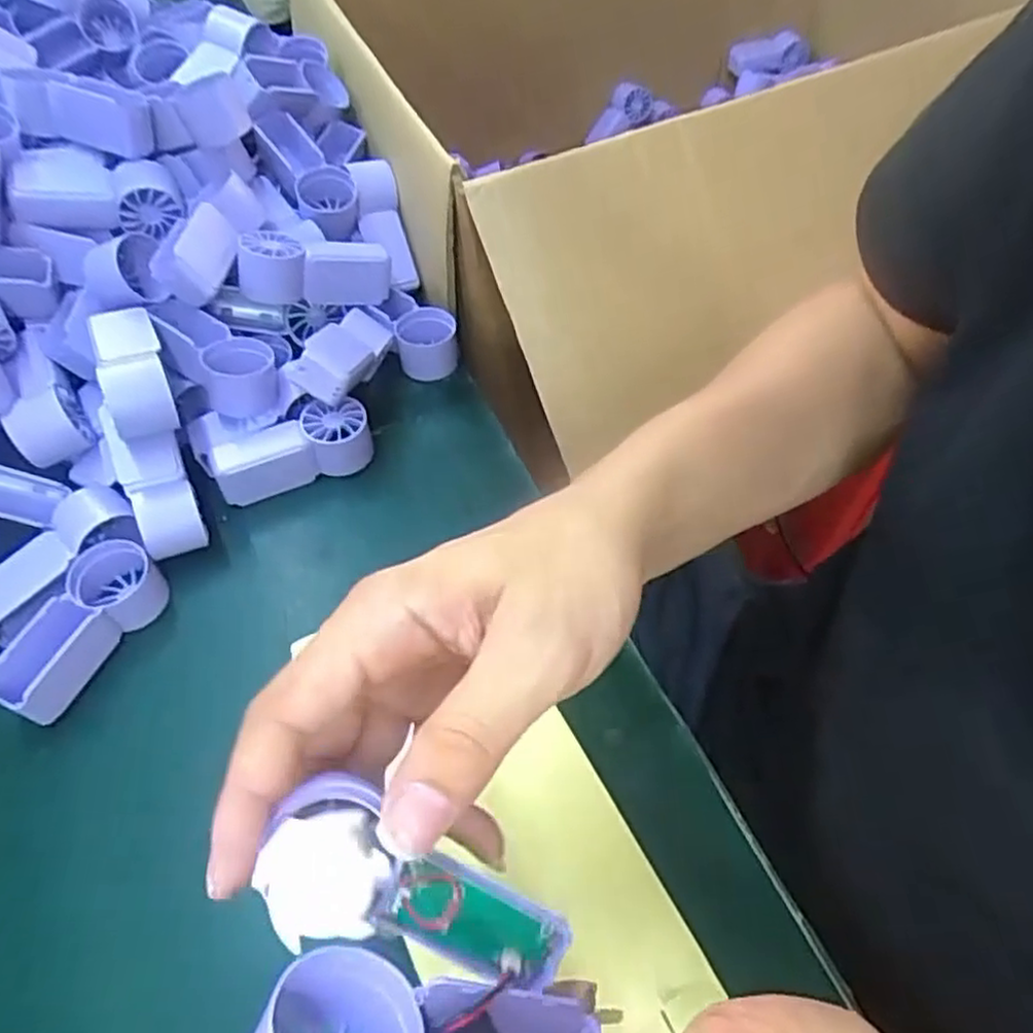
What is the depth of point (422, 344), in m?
0.47
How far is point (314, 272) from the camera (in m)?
0.45
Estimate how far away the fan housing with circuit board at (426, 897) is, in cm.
20.4
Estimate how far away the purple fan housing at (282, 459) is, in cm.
43.3
